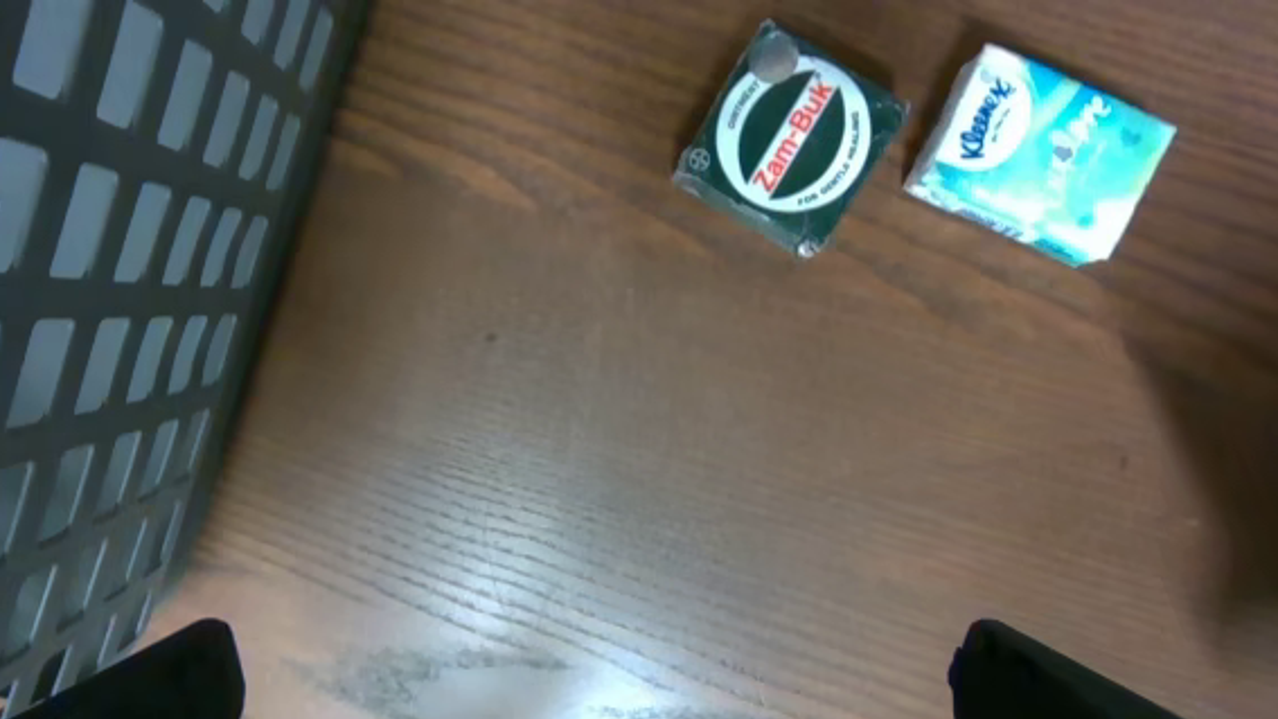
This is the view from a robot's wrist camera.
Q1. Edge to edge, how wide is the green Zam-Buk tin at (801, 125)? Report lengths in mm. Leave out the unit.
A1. 60

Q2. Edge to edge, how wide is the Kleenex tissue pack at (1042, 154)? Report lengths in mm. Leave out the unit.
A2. 74

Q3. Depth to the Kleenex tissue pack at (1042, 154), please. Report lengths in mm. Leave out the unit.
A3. 257

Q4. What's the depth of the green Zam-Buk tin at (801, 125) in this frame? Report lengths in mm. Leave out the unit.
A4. 263

